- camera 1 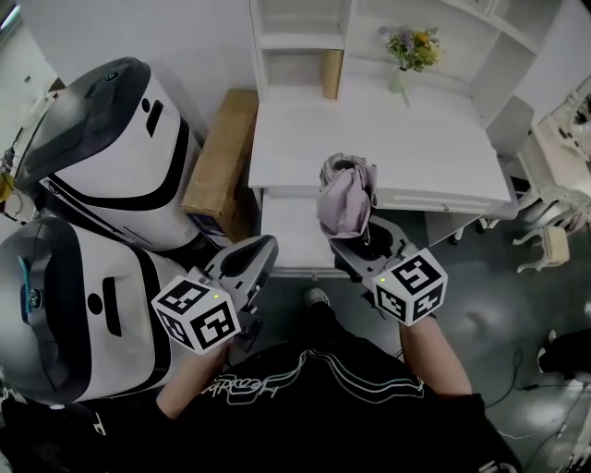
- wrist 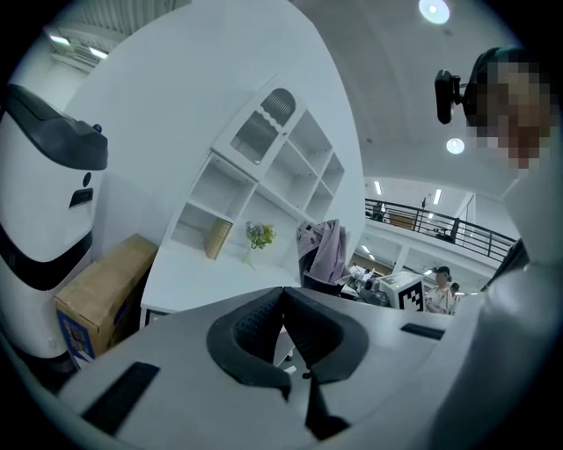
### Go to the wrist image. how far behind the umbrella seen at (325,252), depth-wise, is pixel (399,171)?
roughly 364.6 cm

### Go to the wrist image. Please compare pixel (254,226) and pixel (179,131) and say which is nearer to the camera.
pixel (179,131)

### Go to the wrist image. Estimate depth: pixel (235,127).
roughly 55.2 cm

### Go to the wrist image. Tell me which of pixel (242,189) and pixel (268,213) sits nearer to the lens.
pixel (242,189)

